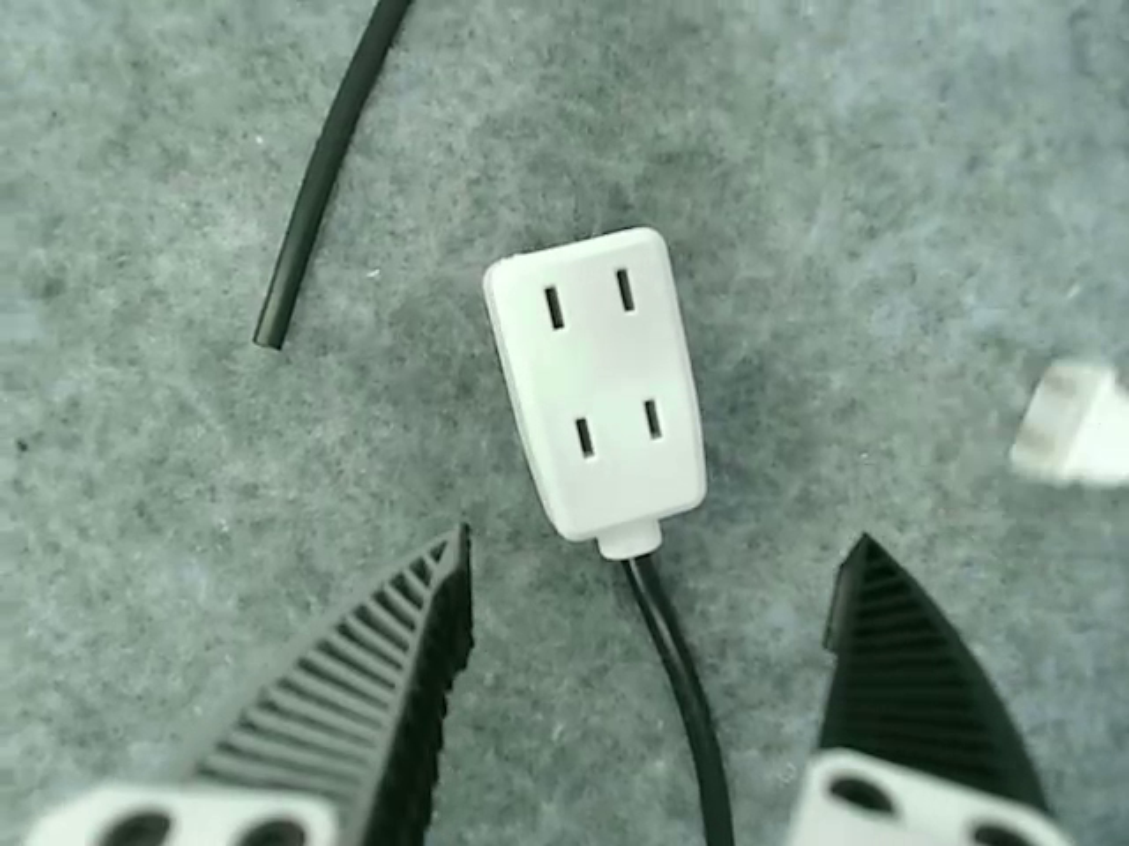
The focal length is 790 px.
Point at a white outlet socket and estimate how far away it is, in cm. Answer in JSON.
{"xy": [602, 386], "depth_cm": 13.0}
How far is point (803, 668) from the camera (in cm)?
15.7
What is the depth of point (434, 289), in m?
0.148
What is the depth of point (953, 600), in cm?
16.2
